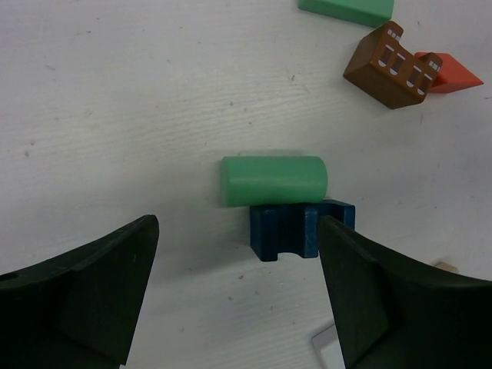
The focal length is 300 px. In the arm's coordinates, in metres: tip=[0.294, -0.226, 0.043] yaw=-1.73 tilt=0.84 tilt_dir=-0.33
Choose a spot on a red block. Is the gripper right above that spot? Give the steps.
Red block: at (453, 73)
Spot straight below the gripper: (224, 224)
Gap right in the picture ≈ 0.148 m
Gap up in the picture ≈ 0.099 m
Picture right, in the arm's axes = (cos(yaw), sin(yaw)) = (cos(-1.73), sin(-1.73)) = (-0.159, -0.987)
Picture up, in the arm's axes = (-sin(yaw), cos(yaw)) = (0.987, -0.159)
Move = gap right × picture right + gap up × picture up = 0.148 × (-0.159, -0.987) + 0.099 × (0.987, -0.159) = (0.074, -0.162) m
Goal = tip + move = (0.294, -0.226) + (0.074, -0.162) = (0.368, -0.388) m
Distance to move = √(0.074² + (-0.162)²) = 0.178 m
Lined up (within 0.02 m)? 0.178 ≥ 0.02, so no
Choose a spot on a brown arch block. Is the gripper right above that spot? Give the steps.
Brown arch block: at (391, 66)
Spot straight below the gripper: (224, 224)
Gap right in the picture ≈ 0.095 m
Gap up in the picture ≈ 0.095 m
Picture right, in the arm's axes = (cos(yaw), sin(yaw)) = (cos(-1.73), sin(-1.73)) = (-0.159, -0.987)
Picture up, in the arm's axes = (-sin(yaw), cos(yaw)) = (0.987, -0.159)
Move = gap right × picture right + gap up × picture up = 0.095 × (-0.159, -0.987) + 0.095 × (0.987, -0.159) = (0.079, -0.109) m
Goal = tip + move = (0.294, -0.226) + (0.079, -0.109) = (0.373, -0.335) m
Distance to move = √(0.079² + (-0.109)²) = 0.135 m
Lined up (within 0.02 m)? 0.135 ≥ 0.02, so no
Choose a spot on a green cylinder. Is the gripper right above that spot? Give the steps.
Green cylinder: at (274, 179)
Spot straight below the gripper: (224, 224)
Gap right in the picture ≈ 0.025 m
Gap up in the picture ≈ 0.028 m
Picture right, in the arm's axes = (cos(yaw), sin(yaw)) = (cos(-1.73), sin(-1.73)) = (-0.159, -0.987)
Picture up, in the arm's axes = (-sin(yaw), cos(yaw)) = (0.987, -0.159)
Move = gap right × picture right + gap up × picture up = 0.025 × (-0.159, -0.987) + 0.028 × (0.987, -0.159) = (0.024, -0.029) m
Goal = tip + move = (0.294, -0.226) + (0.024, -0.029) = (0.318, -0.255) m
Distance to move = √(0.024² + (-0.029)²) = 0.038 m
Lined up (within 0.02 m)? 0.038 ≥ 0.02, so no
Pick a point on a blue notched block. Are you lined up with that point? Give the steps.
Blue notched block: at (300, 229)
Spot straight below the gripper: (224, 224)
Gap right in the picture ≈ 0.042 m
Gap up in the picture ≈ 0.000 m
Picture right, in the arm's axes = (cos(yaw), sin(yaw)) = (cos(-1.73), sin(-1.73)) = (-0.159, -0.987)
Picture up, in the arm's axes = (-sin(yaw), cos(yaw)) = (0.987, -0.159)
Move = gap right × picture right + gap up × picture up = 0.042 × (-0.159, -0.987) + 0.000 × (0.987, -0.159) = (-0.007, -0.041) m
Goal = tip + move = (0.294, -0.226) + (-0.007, -0.041) = (0.287, -0.267) m
Distance to move = √((-0.007)² + (-0.041)²) = 0.042 m
Lined up (within 0.02 m)? 0.042 ≥ 0.02, so no
